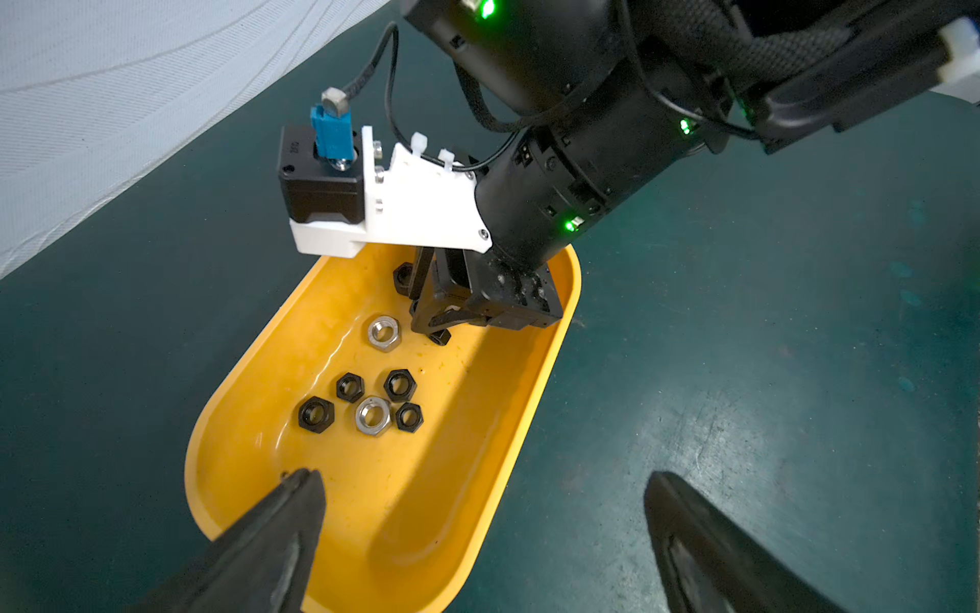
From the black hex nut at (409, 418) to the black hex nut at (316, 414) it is 6.6 centimetres.
